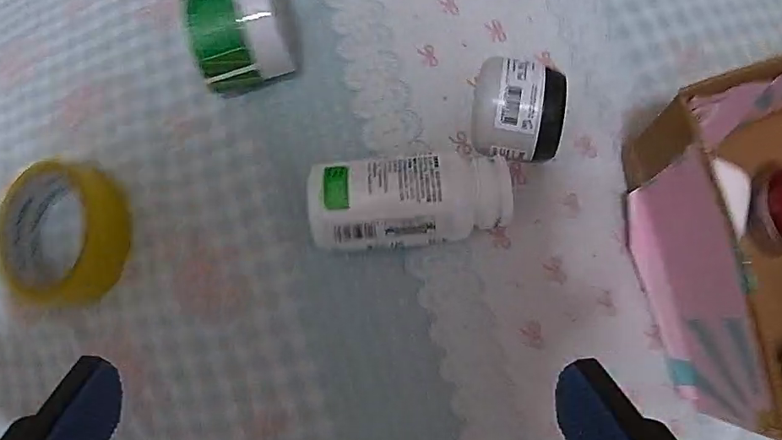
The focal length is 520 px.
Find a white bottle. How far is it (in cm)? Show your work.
Location: (420, 198)
Opposite edges: (308, 211), (512, 190)
Span in the image = √((512 - 308)² + (211 - 190)²) = 205 px
Real span ≈ 10.7 cm
Distance from the camera = focal length · real span / span in the image = 520 · 10.7 / 205 = 27.1 cm
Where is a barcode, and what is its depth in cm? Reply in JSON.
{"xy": [350, 231], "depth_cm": 27.1}
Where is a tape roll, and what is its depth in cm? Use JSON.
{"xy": [63, 224], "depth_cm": 34.4}
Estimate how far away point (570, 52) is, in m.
0.297
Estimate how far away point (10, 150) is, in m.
0.366
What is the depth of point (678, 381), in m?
0.246
